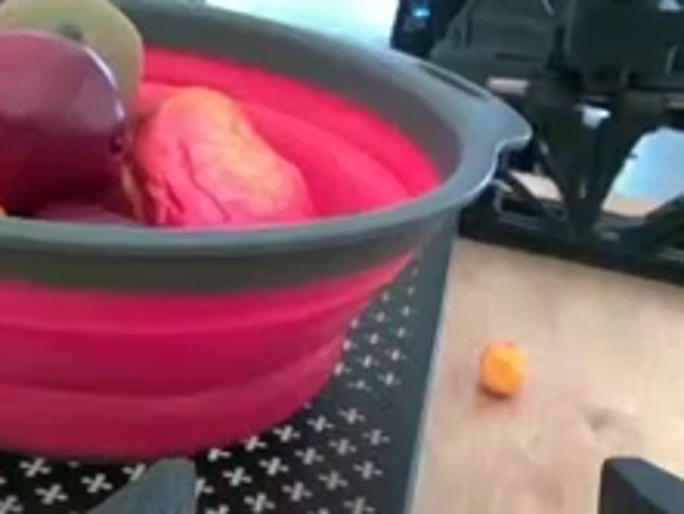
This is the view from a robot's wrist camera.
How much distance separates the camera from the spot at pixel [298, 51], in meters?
Around 0.335 meters.
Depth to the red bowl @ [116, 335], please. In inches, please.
Close to 7.9 inches.
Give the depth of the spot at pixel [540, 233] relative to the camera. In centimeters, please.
75.5 centimeters, roughly.
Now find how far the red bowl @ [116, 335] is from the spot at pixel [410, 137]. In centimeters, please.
My estimate is 12.8 centimeters.
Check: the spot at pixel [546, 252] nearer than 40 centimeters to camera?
No.
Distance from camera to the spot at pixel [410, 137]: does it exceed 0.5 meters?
No.
